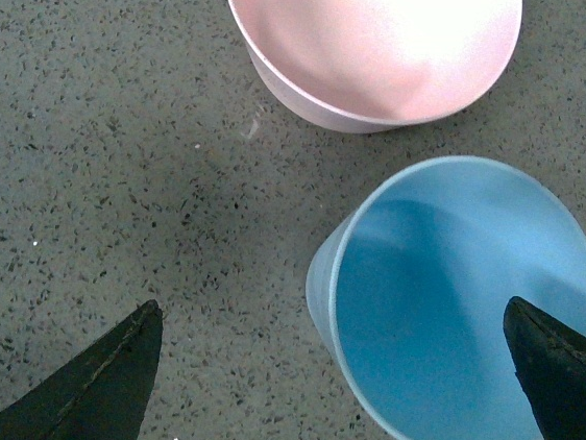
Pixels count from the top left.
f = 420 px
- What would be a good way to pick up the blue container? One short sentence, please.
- Pinch its rim gently with one finger inside and one outside, then lift straight up.
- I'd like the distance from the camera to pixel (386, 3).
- 0.199 meters.
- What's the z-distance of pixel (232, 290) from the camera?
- 0.169 meters.
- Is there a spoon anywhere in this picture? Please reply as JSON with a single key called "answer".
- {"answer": "no"}
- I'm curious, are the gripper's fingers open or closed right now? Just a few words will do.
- Open, fingers spread apart
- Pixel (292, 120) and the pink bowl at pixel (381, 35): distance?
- 0.062 meters.
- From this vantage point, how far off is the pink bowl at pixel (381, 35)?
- 0.196 meters.
